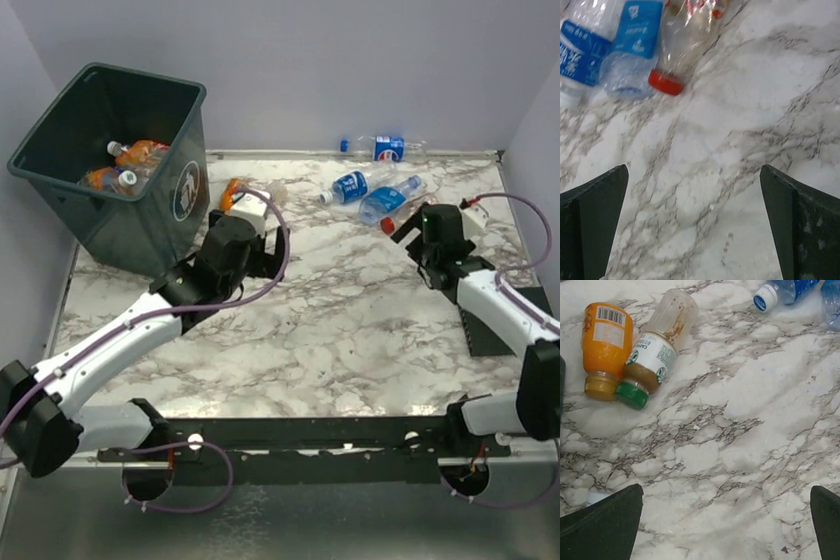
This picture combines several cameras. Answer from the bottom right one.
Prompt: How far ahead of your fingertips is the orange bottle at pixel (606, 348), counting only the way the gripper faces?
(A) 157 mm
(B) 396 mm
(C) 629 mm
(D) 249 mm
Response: D

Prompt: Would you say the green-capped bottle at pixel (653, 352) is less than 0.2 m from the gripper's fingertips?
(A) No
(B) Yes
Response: A

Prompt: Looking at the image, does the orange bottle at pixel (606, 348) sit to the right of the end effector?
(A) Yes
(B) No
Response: B

